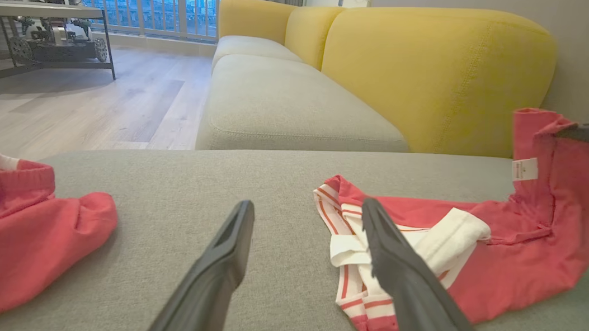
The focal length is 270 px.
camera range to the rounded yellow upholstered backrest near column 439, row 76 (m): 0.719
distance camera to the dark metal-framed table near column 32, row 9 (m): 1.491
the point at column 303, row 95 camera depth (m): 0.866
